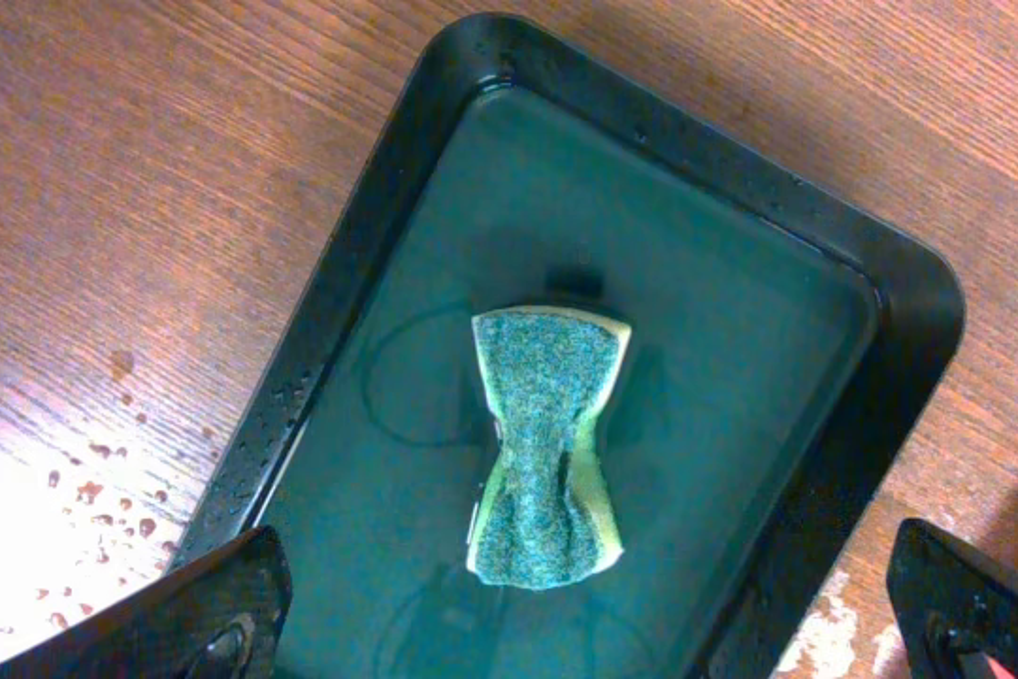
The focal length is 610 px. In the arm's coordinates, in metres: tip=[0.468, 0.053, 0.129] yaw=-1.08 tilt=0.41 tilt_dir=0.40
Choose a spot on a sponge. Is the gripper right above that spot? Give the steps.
Sponge: pixel (551, 347)
Where the gripper would land: (576, 427)
Error right in the picture ≈ -0.008 m
Error up in the picture ≈ 0.027 m
Picture right, in the arm's axes = (cos(yaw), sin(yaw)) = (cos(-1.08), sin(-1.08)) = (0.471, -0.882)
Picture up, in the arm's axes = (-sin(yaw), cos(yaw)) = (0.882, 0.471)
Move = error right * picture right + error up * picture up = -0.008 * (0.471, -0.882) + 0.027 * (0.882, 0.471) = (0.020, 0.020) m
New position = tip + move = (0.468, 0.053) + (0.020, 0.020) = (0.488, 0.073) m
Distance to move = sqrt(0.020^2 + 0.020^2) = 0.028 m
Lined up (within 0.02 m)? 0.028 >= 0.02, so no
